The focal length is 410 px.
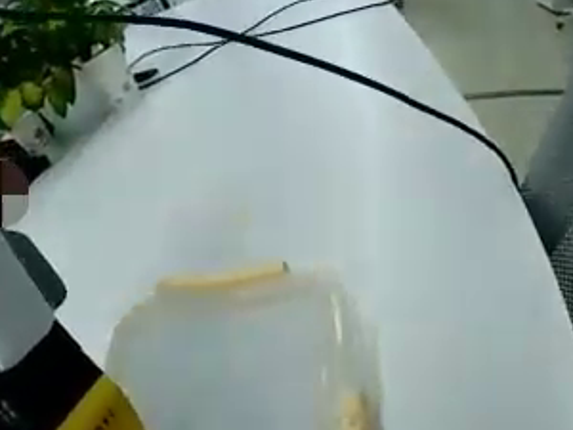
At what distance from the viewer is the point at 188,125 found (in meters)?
0.485

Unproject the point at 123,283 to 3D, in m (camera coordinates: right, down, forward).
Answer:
(-0.131, 0.051, 0.304)

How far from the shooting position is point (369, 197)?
0.288 m

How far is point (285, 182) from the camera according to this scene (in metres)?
0.330

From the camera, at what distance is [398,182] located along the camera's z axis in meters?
0.292

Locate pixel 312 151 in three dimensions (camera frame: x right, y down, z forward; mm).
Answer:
(22, -56, 353)

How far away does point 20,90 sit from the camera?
0.507 m

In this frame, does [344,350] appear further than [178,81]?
No

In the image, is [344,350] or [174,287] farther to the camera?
[174,287]

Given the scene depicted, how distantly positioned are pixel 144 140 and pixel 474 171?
0.394m

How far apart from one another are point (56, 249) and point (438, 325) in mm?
379

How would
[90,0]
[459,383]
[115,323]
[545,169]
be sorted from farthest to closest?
[90,0], [115,323], [545,169], [459,383]

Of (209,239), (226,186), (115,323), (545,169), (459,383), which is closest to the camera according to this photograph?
(459,383)

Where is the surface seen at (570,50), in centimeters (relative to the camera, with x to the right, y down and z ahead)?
(184.5, -121.9, 204.7)

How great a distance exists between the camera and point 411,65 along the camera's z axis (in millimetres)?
433

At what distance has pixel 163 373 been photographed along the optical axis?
0.750 feet

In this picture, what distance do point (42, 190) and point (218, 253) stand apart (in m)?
0.401

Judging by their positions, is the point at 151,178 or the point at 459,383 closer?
the point at 459,383

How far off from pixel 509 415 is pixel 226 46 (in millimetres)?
720

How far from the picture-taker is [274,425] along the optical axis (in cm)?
18.5

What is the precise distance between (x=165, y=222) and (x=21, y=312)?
0.276 metres

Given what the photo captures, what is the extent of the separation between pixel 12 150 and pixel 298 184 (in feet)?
2.151

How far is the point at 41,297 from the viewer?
7.9cm
